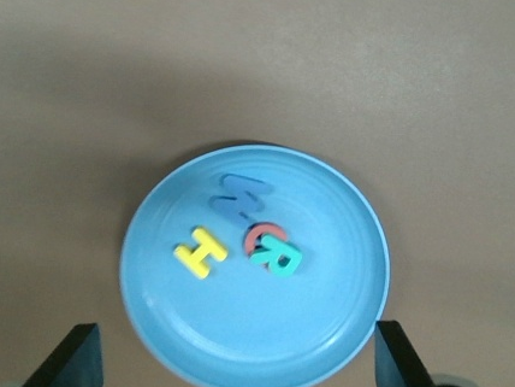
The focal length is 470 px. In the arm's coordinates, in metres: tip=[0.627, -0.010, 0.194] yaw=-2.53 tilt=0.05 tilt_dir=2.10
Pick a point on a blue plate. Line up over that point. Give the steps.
Blue plate: pixel (258, 314)
Going straight down, the gripper lands at: (253, 197)
Error right in the picture: about 0.002 m
Error up in the picture: about -0.095 m
Picture right, in the arm's axes = (cos(yaw), sin(yaw)) = (cos(-2.53), sin(-2.53)) = (-0.819, -0.574)
Picture up, in the arm's axes = (-sin(yaw), cos(yaw)) = (0.574, -0.819)
Move = error right * picture right + error up * picture up = 0.002 * (-0.819, -0.574) + (-0.095) * (0.574, -0.819) = (-0.056, 0.077) m
Target = tip + move = (0.627, -0.010) + (-0.056, 0.077) = (0.571, 0.067) m
Distance to move = sqrt((-0.056)^2 + 0.077^2) = 0.095 m
Lined up to begin with (within 0.02 m)? 0.095 >= 0.02, so no
